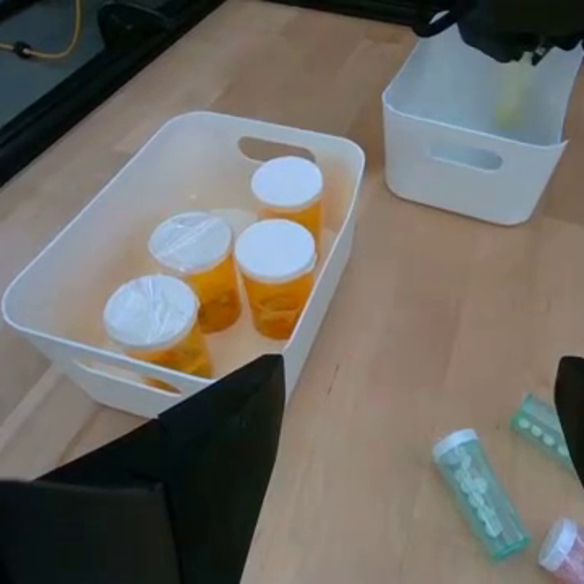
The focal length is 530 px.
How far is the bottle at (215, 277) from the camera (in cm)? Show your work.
Actual span ~ 6.9 cm
Edges: (173, 216), (239, 311)
Apparent span = sqrt((239 - 173)**2 + (311 - 216)**2) = 116 px
Depth = focal length * actual span / apparent span = 530 * 6.9 / 116 = 31.5 cm
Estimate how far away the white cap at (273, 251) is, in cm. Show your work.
Actual span ~ 4.3 cm
Edges: (236, 251), (313, 251)
Apparent span = 313 - 236 = 77 px
Depth = focal length * actual span / apparent span = 530 * 4.3 / 77 = 29.6 cm
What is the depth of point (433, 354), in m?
0.340
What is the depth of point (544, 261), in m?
0.400
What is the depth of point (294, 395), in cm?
31.6
